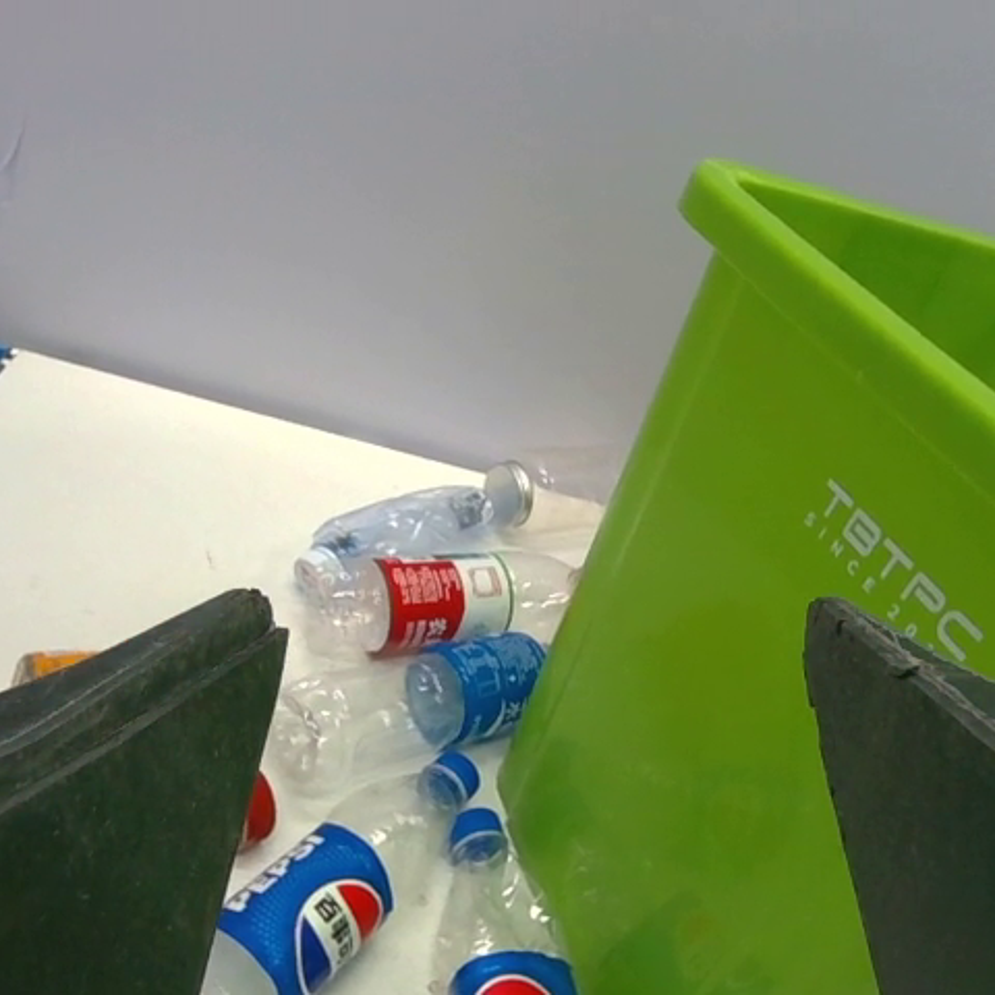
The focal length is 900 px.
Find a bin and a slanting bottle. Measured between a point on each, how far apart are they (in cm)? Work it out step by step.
Bin: at (948, 444), depth: about 25.7 cm
Slanting bottle: at (299, 921), depth: about 39.2 cm
Offset in the image plane: about 30.2 cm
Depth offset = 39.2 - 25.7 = 13.5 cm
Total distance = sqrt(offset in the image plane^2 + depth offset^2) = sqrt(30.2^2 + 13.5^2) = 33.1 cm
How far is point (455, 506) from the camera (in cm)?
69.8
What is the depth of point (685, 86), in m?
0.639
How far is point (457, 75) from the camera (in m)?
0.625
